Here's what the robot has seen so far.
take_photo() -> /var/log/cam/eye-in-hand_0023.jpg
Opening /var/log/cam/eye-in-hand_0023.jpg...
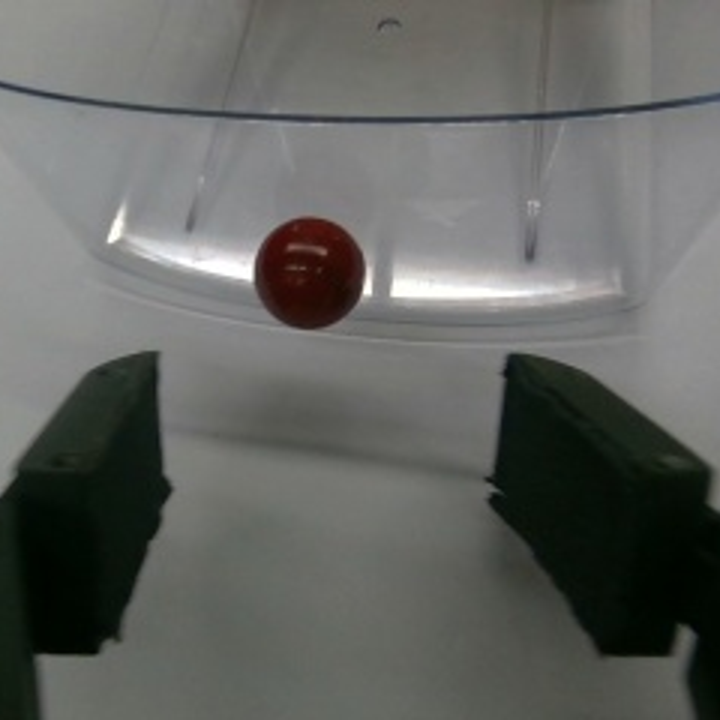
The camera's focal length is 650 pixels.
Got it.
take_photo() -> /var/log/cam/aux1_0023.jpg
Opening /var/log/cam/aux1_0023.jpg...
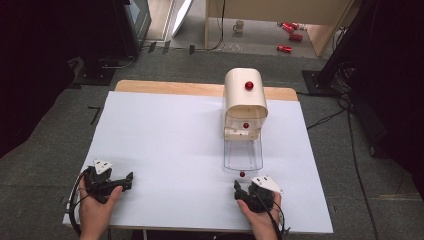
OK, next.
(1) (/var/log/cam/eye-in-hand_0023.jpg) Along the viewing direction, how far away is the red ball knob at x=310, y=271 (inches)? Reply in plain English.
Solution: 4 in.
